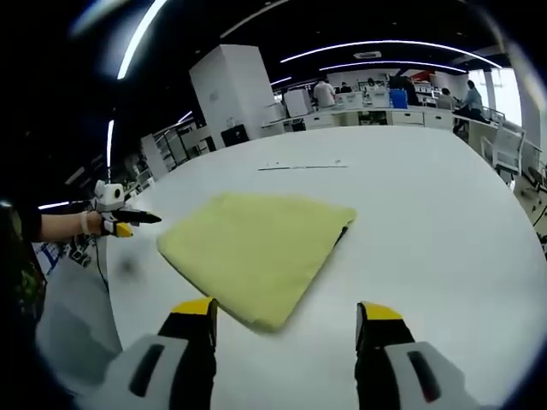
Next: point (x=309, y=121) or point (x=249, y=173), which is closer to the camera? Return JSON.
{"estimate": "point (x=249, y=173)"}
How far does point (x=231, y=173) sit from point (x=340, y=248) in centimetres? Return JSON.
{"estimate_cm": 53.2}
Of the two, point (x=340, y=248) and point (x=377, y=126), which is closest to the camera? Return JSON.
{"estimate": "point (x=340, y=248)"}
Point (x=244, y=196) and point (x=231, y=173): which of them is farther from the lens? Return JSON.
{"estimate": "point (x=231, y=173)"}
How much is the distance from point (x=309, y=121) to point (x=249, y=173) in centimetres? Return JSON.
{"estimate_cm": 198.8}
